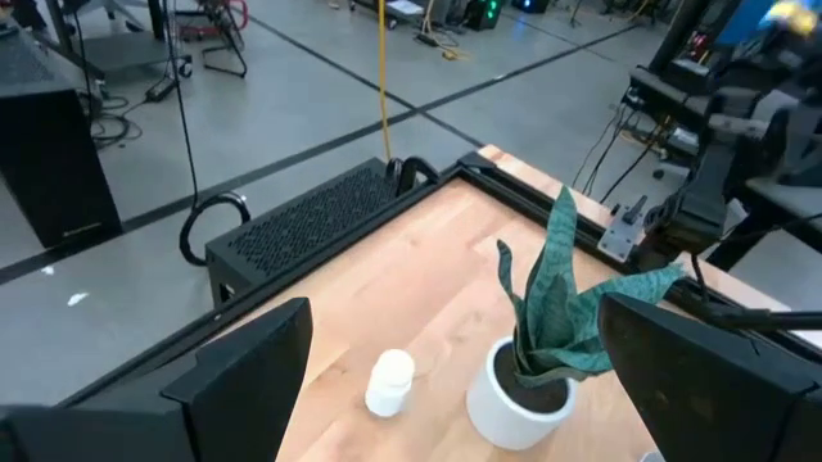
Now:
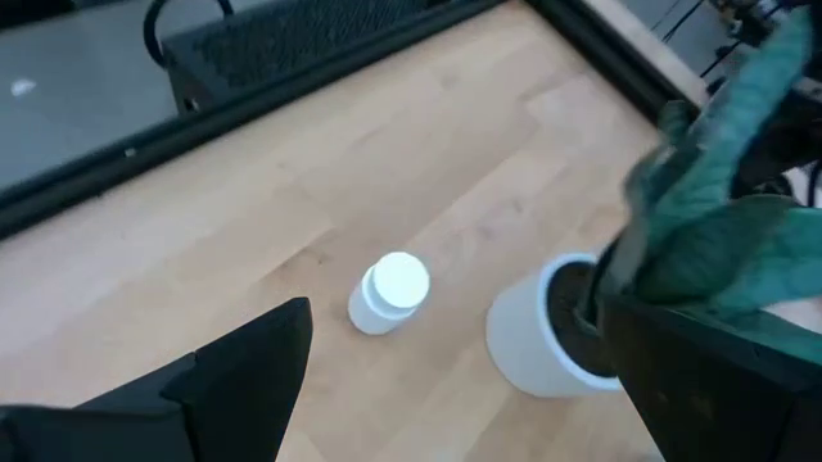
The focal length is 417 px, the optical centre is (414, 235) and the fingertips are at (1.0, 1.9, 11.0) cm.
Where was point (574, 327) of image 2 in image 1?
[517, 384]
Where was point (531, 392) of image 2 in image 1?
[507, 446]
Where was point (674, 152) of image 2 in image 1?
[536, 260]
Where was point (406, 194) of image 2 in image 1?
[395, 320]
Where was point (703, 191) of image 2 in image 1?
[542, 284]
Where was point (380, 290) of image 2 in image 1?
[381, 377]
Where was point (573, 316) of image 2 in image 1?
[515, 377]
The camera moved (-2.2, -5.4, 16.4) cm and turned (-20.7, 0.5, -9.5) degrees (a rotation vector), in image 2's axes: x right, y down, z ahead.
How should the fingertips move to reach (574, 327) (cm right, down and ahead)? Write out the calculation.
Same point in image 1: (517, 384)
Lens distortion: small
Corrected for the turn = (517, 384) rotated by (20.7, -0.5, 9.5) degrees = (494, 241)
Disparity in y = 241 − 327 = -86 px
Pixels from centre = 241 − 235 = 6 px
Depth = (focal length × move down − pixels from centre × move ahead) / disparity = (417 × (-5.4) − 6 × 16.4) / (-86) = (-2251.8 − 98.4) / (-86) = -2350.2 / (-86) = 27.3 cm
Right of the camera = (x − centre x) × depth / focal length = (574 − 414) × 27.3 / 417 = 10.5 cm
Down from the camera = (y − centre y) × depth / focal length = (327 − 235) × 27.3 / 417 = 6.0 cm
Offset = (right, down, depth) − fingertips = (10.5, 6.0, 27.3) − (1.0, 1.9, 11.0) = (9.5, 4.1, 16.3) cm
Between the fingers? no
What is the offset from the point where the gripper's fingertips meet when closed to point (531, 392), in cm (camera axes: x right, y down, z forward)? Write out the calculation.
Same point in image 1: (507, 446)
Lens distortion: small
Corrected for the turn = (507, 446) rotated by (20.7, -0.5, 9.5) degrees = (473, 291)
Disparity in y = 291 − 392 = -101 px
Pixels from centre = 291 − 235 = 56 px
Depth = (focal length × move down − pixels from centre × move ahead) / disparity = (417 × (-5.4) − 56 × 16.4) / (-101) = (-2251.8 − 918.4) / (-101) = -3170.2 / (-101) = 31.4 cm
Right of the camera = (x − centre x) × depth / focal length = (531 − 414) × 31.4 / 417 = 8.8 cm
Down from the camera = (y − centre y) × depth / focal length = (392 − 235) × 31.4 / 417 = 11.8 cm
Offset = (right, down, depth) − fingertips = (8.8, 11.8, 31.4) − (1.0, 1.9, 11.0) = (7.8, 9.9, 20.4) cm
Between the fingers? no
